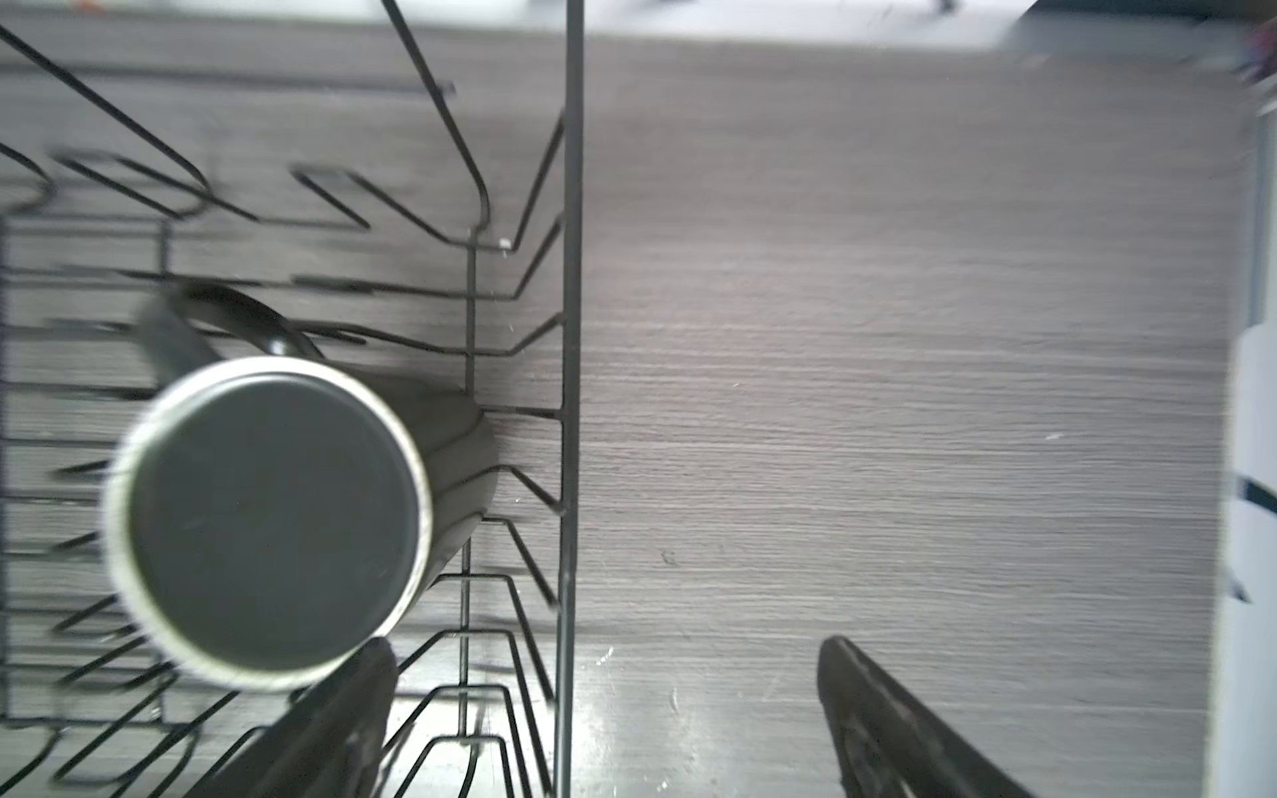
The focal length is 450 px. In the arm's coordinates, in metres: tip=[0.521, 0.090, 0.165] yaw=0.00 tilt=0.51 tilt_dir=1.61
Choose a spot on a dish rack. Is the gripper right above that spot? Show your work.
Dish rack: pixel (113, 724)
Going straight down, the gripper lands at: (623, 515)
Offset right in the picture ≈ -0.266 m
Offset up in the picture ≈ -0.101 m
Picture right, in the arm's axes = (cos(yaw), sin(yaw)) = (cos(0.00), sin(0.00)) = (1.000, 0.000)
Picture up, in the arm's axes = (-sin(yaw), cos(yaw)) = (0.000, 1.000)
Move = offset right × picture right + offset up × picture up = -0.266 × (1.000, 0.000) + (-0.101) × (0.000, 1.000) = (-0.266, -0.101) m
Goal = tip + move = (0.521, 0.090) + (-0.266, -0.101) = (0.255, -0.011) m
Distance to move = √((-0.266)² + (-0.101)²) = 0.285 m
Lined up (within 0.02 m)? 0.285 ≥ 0.02, so no
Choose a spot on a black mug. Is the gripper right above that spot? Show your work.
Black mug: pixel (299, 489)
Going straight down, the gripper lands at: (623, 515)
Offset right in the picture ≈ -0.085 m
Offset up in the picture ≈ 0.030 m
Picture right, in the arm's axes = (cos(yaw), sin(yaw)) = (cos(0.00), sin(0.00)) = (1.000, 0.000)
Picture up, in the arm's axes = (-sin(yaw), cos(yaw)) = (0.000, 1.000)
Move = offset right × picture right + offset up × picture up = -0.085 × (1.000, 0.000) + 0.030 × (0.000, 1.000) = (-0.085, 0.030) m
Goal = tip + move = (0.521, 0.090) + (-0.085, 0.030) = (0.436, 0.120) m
Distance to move = √((-0.085)² + 0.030²) = 0.090 m
Lined up (within 0.02 m)? 0.090 ≥ 0.02, so no
